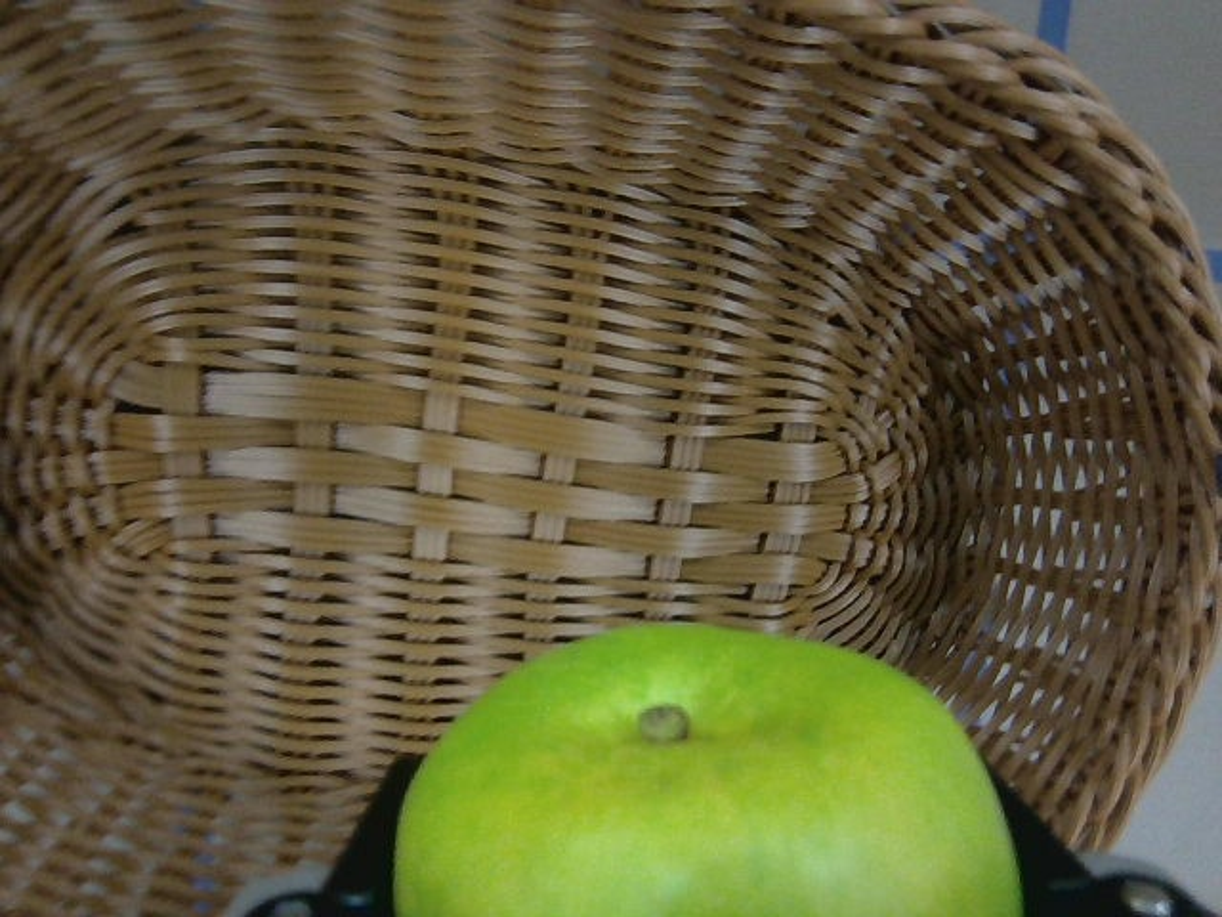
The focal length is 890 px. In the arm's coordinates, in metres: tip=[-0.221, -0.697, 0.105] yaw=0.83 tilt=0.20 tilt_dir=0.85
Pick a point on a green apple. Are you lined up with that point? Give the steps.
Green apple: at (655, 768)
Going straight down, the gripper lands at: (680, 778)
Error right in the picture ≈ -0.010 m
Error up in the picture ≈ 0.014 m
Picture right, in the arm's axes = (cos(yaw), sin(yaw)) = (cos(0.83), sin(0.83)) = (0.675, 0.738)
Picture up, in the arm's axes = (-sin(yaw), cos(yaw)) = (-0.738, 0.675)
Move = error right * picture right + error up * picture up = -0.010 * (0.675, 0.738) + 0.014 * (-0.738, 0.675) = (-0.017, 0.002) m
Goal = tip + move = (-0.221, -0.697) + (-0.017, 0.002) = (-0.238, -0.695) m
Distance to move = sqrt((-0.017)^2 + 0.002^2) = 0.017 m
Lined up (within 0.02 m)? 0.017 < 0.02, so yes
